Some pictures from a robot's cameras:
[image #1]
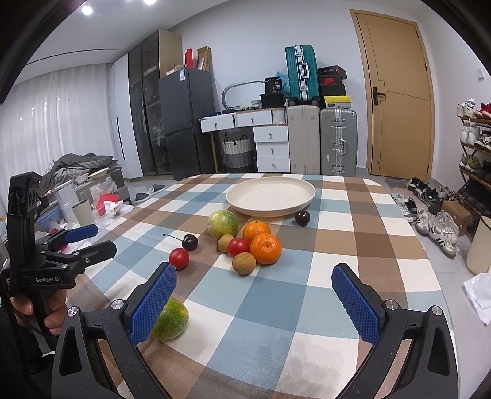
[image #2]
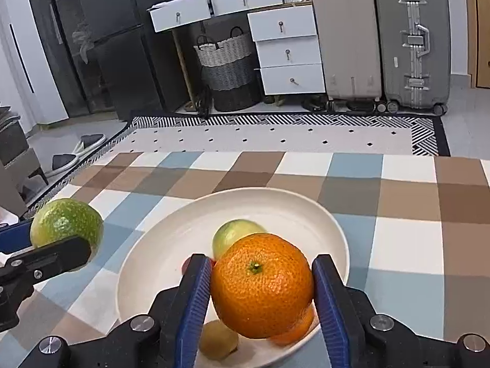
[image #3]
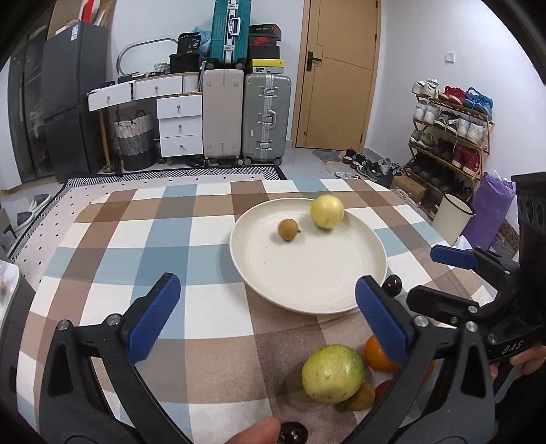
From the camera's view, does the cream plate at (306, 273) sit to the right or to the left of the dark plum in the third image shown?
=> Left
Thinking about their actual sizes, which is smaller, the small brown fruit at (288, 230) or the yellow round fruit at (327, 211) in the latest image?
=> The small brown fruit
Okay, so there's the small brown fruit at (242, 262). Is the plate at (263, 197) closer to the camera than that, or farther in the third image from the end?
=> Farther
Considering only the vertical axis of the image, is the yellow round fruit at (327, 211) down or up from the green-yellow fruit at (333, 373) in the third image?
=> Up
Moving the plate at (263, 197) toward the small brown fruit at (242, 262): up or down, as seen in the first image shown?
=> Down
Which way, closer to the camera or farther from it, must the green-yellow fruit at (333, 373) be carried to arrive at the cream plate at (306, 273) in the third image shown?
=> Farther
